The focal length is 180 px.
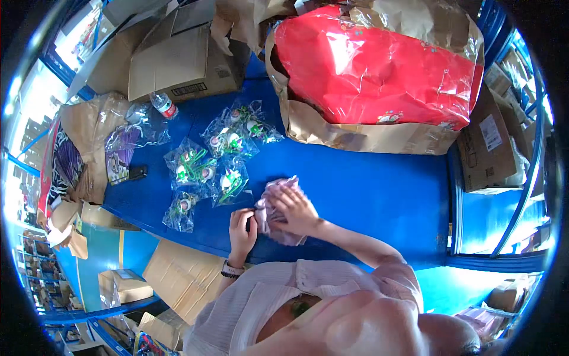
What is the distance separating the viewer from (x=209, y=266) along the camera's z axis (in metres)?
0.756

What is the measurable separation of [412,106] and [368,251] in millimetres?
332

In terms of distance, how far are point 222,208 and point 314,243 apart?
10.50 inches

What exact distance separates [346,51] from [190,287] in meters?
1.011

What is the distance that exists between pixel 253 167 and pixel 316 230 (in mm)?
239

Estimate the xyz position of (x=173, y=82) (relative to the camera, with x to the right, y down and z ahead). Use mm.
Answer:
(-285, -250, 374)

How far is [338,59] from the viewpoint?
225 millimetres

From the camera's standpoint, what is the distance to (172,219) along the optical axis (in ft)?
1.528

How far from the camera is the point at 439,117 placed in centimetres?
27.7

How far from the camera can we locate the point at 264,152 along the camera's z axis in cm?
50.6

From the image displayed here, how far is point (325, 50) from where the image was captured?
0.213m

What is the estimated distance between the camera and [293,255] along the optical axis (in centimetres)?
42.1

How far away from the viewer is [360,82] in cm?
25.1

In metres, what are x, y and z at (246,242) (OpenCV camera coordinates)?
(-0.080, 0.156, 0.408)

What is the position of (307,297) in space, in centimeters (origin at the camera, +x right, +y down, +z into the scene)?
(3.8, 17.0, 21.4)

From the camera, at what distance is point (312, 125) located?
1.400 ft
